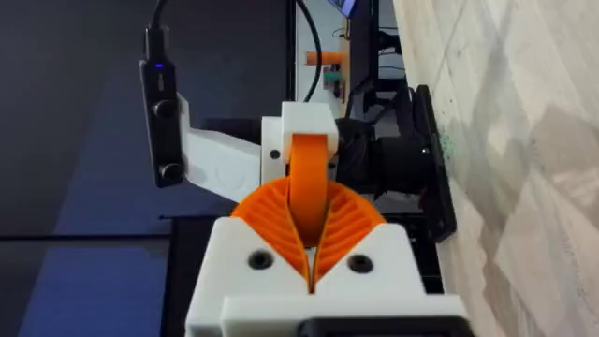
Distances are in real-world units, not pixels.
1. Let me check the distance from the spot at (321, 140) to the spot at (268, 235).
Looks like 4.8 centimeters.
2. Which is more close to camera, the spot at (219, 167) or the spot at (321, 140)?
The spot at (321, 140) is nearer.
3. How far is the spot at (159, 110) from me, looking through this camera?
Around 25.0 centimeters.
4. The spot at (268, 235) vs the spot at (172, 168), which is nearer the lens?
The closer one is the spot at (268, 235).
5. Give the range difference of the spot at (323, 259) relative to the spot at (424, 318).
That's about 2.9 centimeters.
